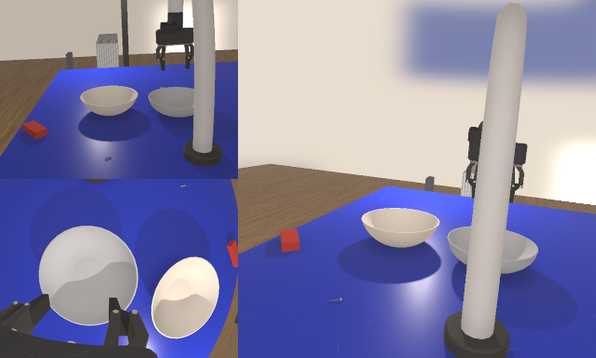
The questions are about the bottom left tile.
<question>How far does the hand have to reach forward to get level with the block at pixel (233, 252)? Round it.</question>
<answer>~12 centimeters</answer>
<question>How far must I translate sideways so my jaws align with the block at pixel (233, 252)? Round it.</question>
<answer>right 42 centimeters</answer>
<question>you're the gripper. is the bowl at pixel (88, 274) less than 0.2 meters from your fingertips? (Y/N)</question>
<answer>Y</answer>
